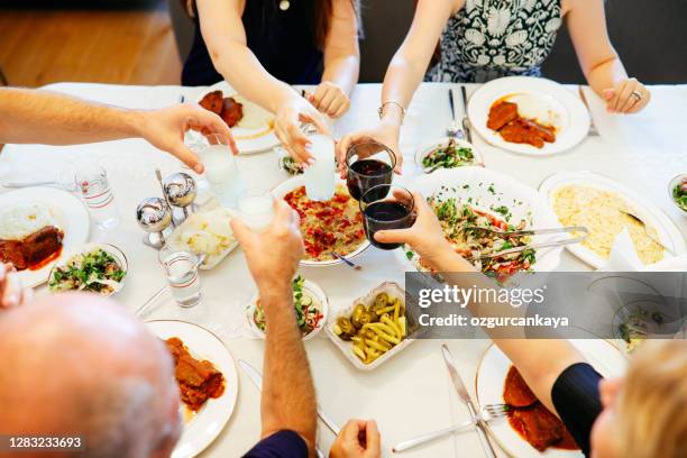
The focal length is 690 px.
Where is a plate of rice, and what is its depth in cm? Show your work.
Location: (610, 217)
Edges: (541, 184), (685, 252)
Span in pixels = √((685 - 541)² + (252 - 184)²) = 159 px
Real span ≈ 31.2 cm
Depth = focal length × real span / span in pixels = 690 × 31.2 / 159 = 135.4 cm
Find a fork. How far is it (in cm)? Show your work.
Location: (428, 437)
Edges: (392, 450), (507, 406)
Span in pixels = √((507 - 392)² + (450 - 406)²) = 123 px
Real span ≈ 19.6 cm
Depth = focal length × real span / span in pixels = 690 × 19.6 / 123 = 110.0 cm
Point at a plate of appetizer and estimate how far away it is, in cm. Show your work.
Location: (486, 212)
Edges: (409, 186), (560, 248)
Span in pixels = √((560 - 409)² + (248 - 186)²) = 163 px
Real span ≈ 31.2 cm
Depth = focal length × real span / span in pixels = 690 × 31.2 / 163 = 132.1 cm
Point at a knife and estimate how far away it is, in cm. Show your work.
Location: (259, 385)
Edges: (239, 365), (340, 431)
Span in pixels = √((340 - 239)² + (431 - 365)²) = 121 px
Real span ≈ 20.2 cm
Depth = focal length × real span / span in pixels = 690 × 20.2 / 121 = 115.2 cm
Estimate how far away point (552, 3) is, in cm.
164.6
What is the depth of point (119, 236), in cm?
135.1
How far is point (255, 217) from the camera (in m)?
1.219
